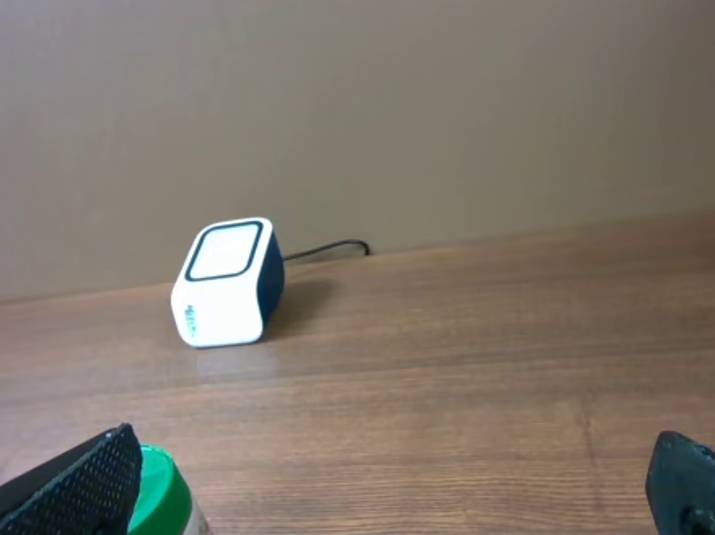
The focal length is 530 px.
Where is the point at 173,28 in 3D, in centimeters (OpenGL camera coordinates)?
(-19.3, 25.3, -56.6)

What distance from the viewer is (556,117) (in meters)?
0.543

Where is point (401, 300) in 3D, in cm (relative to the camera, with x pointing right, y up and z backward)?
(4.5, -3.3, -53.4)

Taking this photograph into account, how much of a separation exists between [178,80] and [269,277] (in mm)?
245

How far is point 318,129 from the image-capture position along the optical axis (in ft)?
1.945

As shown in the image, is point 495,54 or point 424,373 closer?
point 424,373

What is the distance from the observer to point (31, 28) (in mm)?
591

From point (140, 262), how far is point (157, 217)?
7.5 centimetres

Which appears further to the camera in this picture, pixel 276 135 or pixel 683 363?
pixel 276 135

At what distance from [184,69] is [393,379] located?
0.409m

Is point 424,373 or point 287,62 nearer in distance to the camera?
point 424,373

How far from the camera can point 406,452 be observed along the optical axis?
34.8cm

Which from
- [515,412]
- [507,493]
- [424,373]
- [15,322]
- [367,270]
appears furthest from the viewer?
[15,322]

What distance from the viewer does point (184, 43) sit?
1.876ft

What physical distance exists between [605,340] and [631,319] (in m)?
0.038

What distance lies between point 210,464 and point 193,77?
1.347 feet

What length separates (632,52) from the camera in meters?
0.501

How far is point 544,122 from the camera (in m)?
0.547

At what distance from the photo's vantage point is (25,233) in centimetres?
72.1

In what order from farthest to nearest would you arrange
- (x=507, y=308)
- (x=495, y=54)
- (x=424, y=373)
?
(x=495, y=54), (x=507, y=308), (x=424, y=373)

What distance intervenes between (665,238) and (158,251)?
601 millimetres

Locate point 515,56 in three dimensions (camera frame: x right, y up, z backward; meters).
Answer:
(0.160, 0.215, -0.522)

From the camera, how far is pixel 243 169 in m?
0.629
